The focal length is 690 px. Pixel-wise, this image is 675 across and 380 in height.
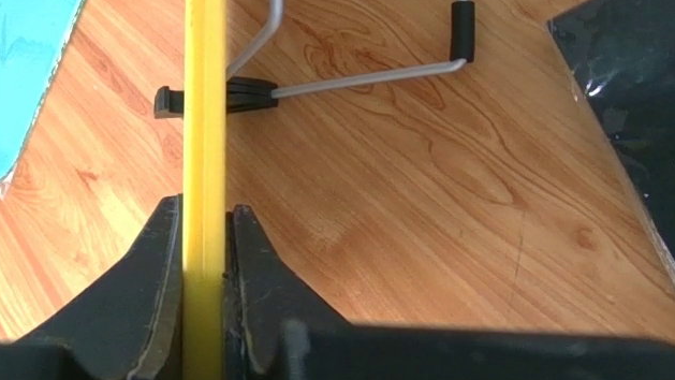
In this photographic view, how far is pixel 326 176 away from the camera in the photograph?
1.170ft

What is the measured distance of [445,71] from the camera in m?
0.329

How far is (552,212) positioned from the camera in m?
0.308

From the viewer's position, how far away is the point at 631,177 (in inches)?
11.21

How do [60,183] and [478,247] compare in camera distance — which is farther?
[60,183]

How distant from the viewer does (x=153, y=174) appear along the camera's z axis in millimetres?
412

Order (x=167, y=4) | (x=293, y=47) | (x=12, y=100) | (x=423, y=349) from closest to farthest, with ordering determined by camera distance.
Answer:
(x=423, y=349) < (x=293, y=47) < (x=167, y=4) < (x=12, y=100)

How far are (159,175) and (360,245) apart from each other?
0.138m

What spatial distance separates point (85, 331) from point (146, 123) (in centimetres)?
35.5

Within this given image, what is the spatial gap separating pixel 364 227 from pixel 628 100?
0.413 ft

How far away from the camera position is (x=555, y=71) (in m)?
0.310

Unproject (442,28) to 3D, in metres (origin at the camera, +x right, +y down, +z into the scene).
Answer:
(0.047, -0.076, 0.333)

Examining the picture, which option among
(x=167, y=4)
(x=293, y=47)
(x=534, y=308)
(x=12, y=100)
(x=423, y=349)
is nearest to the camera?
(x=423, y=349)

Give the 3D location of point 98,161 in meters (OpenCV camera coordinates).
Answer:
(-0.157, -0.018, 0.435)

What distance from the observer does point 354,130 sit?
1.152ft

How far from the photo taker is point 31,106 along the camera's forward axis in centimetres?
47.1

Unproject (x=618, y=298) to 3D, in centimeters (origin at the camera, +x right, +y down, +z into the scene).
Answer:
(10.6, 4.1, 29.5)

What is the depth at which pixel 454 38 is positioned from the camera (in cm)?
32.5

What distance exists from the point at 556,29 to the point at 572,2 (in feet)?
0.080

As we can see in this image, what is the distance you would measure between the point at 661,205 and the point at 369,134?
0.126 metres

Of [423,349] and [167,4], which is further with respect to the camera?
[167,4]

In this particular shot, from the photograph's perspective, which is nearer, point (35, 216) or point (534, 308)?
point (534, 308)

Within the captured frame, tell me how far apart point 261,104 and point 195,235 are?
271mm
